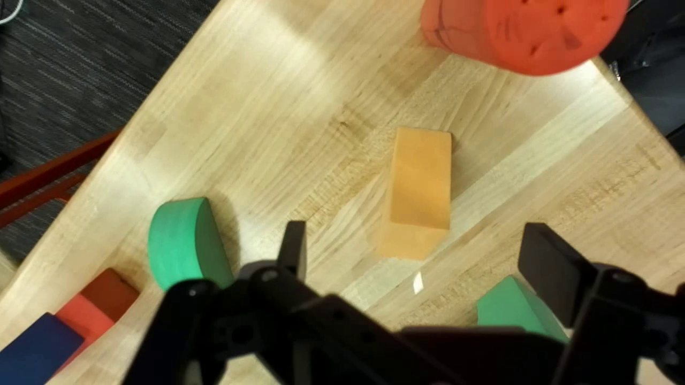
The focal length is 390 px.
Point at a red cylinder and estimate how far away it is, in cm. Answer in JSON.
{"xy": [481, 32], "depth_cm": 11.3}
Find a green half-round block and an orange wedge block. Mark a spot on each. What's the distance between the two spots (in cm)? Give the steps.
Green half-round block: pixel (179, 241), depth ≈ 27.6 cm
Orange wedge block: pixel (420, 182), depth ≈ 25.3 cm
Gap in the image plane ≈ 17.0 cm
Depth gap = 27.6 − 25.3 = 2.3 cm
Straight-line distance = √(gap in the image plane² + depth gap²) = √(17.0² + 2.3²) = 17.2 cm
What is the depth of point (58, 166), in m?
0.980
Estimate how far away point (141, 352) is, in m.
0.084
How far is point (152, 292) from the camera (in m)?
0.337
